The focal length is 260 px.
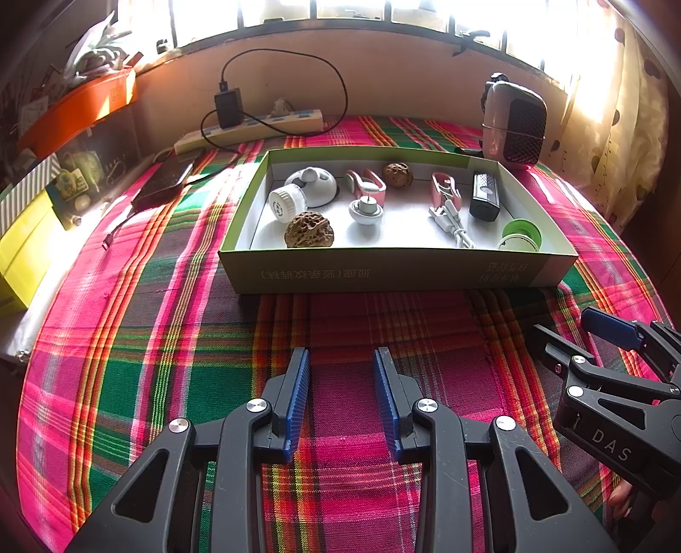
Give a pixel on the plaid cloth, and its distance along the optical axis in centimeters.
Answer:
(170, 340), 13.3 centimeters

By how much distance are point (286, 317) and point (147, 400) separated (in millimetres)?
98

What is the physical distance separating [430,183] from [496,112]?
16.8cm

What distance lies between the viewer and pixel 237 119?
344mm

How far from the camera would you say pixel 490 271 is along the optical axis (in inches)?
5.57

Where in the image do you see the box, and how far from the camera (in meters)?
(396, 272), 0.140 meters

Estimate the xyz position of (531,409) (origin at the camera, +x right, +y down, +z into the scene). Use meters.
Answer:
(0.105, 0.066, 0.104)

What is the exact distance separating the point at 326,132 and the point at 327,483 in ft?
1.39

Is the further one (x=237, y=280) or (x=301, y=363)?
(x=237, y=280)

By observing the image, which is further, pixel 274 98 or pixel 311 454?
pixel 274 98

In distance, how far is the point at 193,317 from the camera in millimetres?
144

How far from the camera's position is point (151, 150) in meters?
0.41

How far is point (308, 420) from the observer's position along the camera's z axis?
109 mm

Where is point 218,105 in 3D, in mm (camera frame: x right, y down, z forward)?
(-196, -296, 312)

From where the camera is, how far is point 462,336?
0.445 feet

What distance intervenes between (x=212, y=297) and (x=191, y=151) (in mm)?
323

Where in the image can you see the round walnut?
(308, 230)

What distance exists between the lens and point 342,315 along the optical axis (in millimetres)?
145

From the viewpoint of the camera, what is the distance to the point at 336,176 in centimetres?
23.8

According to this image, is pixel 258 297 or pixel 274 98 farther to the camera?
pixel 274 98
